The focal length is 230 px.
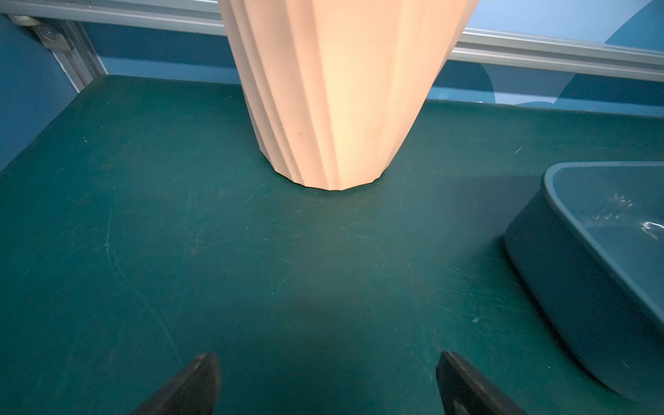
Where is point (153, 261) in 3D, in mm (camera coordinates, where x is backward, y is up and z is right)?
(-169, -31, -128)

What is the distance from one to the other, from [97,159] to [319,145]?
220mm

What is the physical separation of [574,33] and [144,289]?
616 mm

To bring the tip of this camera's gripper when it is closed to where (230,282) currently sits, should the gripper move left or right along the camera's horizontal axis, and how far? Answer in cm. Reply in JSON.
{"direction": "left", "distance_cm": 7.0}

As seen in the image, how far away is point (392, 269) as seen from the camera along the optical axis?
0.185 metres

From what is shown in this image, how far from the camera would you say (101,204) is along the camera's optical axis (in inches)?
7.64

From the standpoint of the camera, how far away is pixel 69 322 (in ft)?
0.466

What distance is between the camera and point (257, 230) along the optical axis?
19.2 cm

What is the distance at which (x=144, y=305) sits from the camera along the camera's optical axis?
0.151m

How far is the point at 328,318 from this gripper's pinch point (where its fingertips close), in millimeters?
65

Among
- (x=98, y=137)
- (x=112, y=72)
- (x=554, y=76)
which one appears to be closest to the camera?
(x=98, y=137)

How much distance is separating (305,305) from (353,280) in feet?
0.130

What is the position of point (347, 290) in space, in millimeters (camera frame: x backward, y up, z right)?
(-172, -51, 14)

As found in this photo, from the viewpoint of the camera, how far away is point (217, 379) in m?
0.090

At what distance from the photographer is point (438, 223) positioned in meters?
0.217

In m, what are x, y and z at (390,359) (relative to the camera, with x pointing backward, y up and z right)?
(-0.148, -0.085, 0.039)

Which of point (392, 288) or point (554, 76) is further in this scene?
point (554, 76)

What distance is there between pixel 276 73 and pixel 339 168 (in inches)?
3.20

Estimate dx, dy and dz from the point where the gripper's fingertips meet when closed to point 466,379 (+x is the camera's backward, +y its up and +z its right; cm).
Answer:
(2.4, 0.3, 4.2)

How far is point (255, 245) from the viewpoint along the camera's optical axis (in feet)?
0.605

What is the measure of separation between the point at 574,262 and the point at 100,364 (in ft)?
0.948

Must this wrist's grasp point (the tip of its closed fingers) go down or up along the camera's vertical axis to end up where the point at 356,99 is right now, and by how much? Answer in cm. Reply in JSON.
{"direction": "up", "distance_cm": 11.9}

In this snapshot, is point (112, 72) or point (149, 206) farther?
point (112, 72)

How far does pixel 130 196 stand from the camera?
201 mm

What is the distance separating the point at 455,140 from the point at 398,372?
26.8cm

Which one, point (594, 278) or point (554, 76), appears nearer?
point (594, 278)

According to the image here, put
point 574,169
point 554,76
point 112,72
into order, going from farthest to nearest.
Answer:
point 554,76, point 112,72, point 574,169
